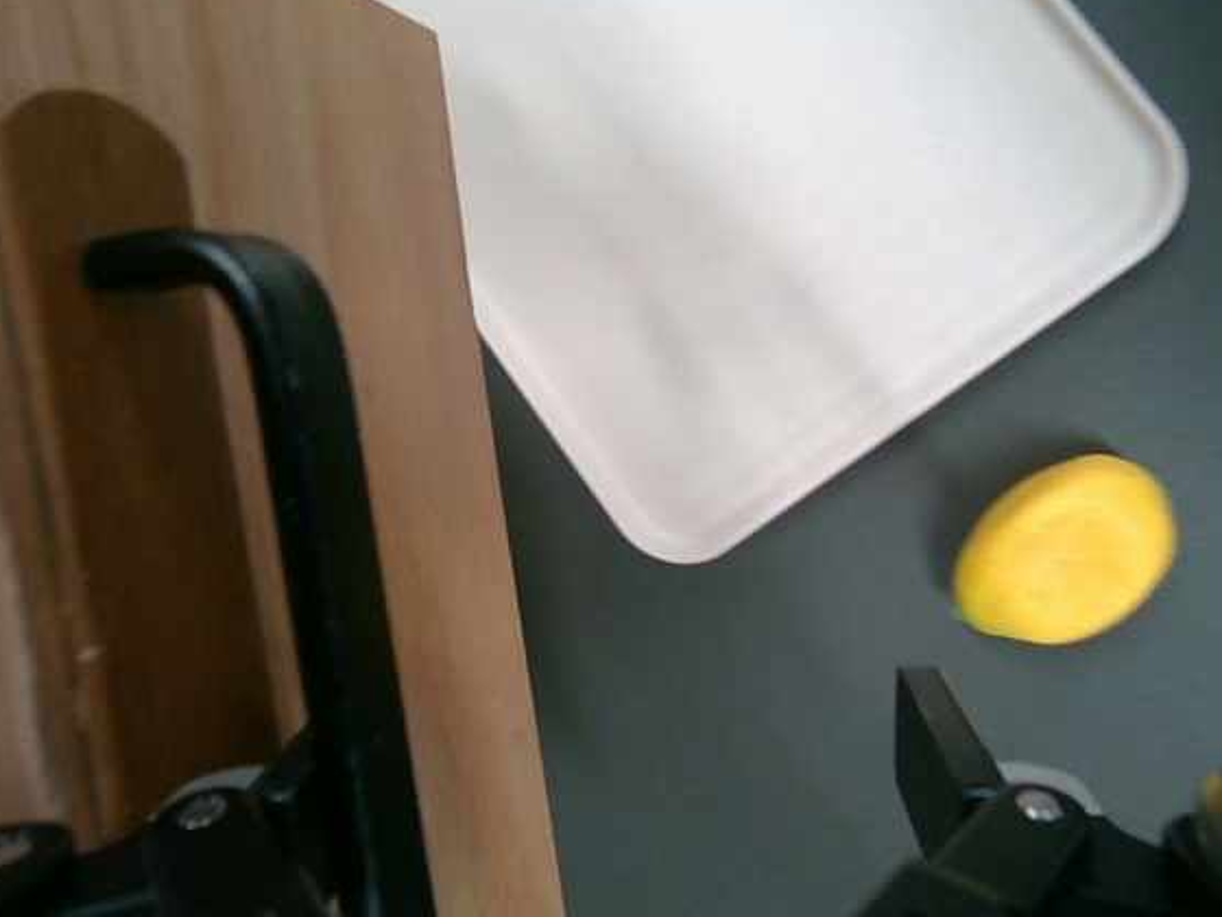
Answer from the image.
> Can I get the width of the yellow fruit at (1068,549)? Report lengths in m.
0.060 metres
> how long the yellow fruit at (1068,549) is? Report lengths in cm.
8.5 centimetres
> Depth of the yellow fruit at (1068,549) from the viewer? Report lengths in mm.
299 millimetres
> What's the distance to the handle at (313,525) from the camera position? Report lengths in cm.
10.5 centimetres
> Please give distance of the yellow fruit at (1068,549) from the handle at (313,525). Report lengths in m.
0.268 metres
